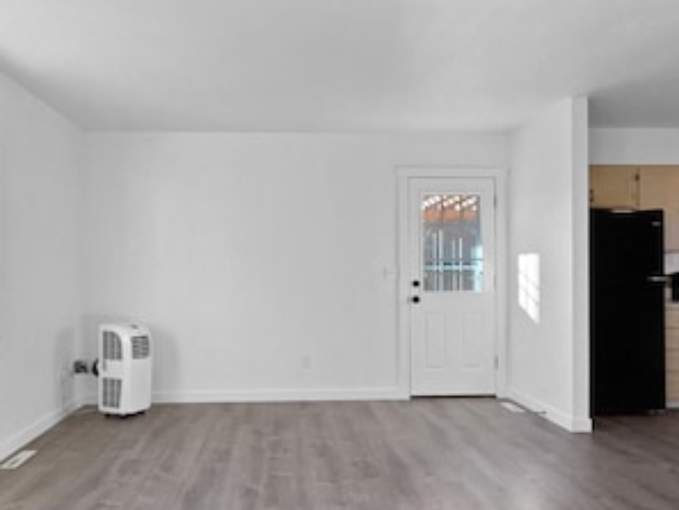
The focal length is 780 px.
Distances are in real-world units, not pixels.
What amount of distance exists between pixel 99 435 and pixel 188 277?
182cm

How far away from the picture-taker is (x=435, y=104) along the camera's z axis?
5.80 metres

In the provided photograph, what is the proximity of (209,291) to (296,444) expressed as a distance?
2125mm

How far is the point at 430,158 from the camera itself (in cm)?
720

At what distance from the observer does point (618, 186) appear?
7203mm

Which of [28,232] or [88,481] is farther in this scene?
[28,232]

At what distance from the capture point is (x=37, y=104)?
557cm

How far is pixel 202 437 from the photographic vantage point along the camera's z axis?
18.2 feet

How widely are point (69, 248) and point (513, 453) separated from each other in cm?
388

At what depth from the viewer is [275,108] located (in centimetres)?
593

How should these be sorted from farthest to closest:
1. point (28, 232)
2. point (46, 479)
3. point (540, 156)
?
point (540, 156)
point (28, 232)
point (46, 479)

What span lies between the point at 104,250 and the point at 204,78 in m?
2.58

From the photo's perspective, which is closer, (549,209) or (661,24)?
(661,24)

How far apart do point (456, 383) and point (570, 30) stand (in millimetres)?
3949

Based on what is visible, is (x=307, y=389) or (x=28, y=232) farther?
(x=307, y=389)

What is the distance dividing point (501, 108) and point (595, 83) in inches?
34.7

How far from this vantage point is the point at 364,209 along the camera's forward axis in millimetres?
7135

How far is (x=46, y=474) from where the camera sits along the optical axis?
4508 millimetres

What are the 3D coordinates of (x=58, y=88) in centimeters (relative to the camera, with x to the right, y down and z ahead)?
(-193, -115, 521)

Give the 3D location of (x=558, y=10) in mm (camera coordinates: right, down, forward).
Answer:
(1053, -1181, 3722)

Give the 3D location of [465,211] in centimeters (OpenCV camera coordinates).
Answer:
(117, -42, 730)

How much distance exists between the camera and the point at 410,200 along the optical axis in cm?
720

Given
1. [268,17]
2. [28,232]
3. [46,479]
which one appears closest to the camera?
[268,17]
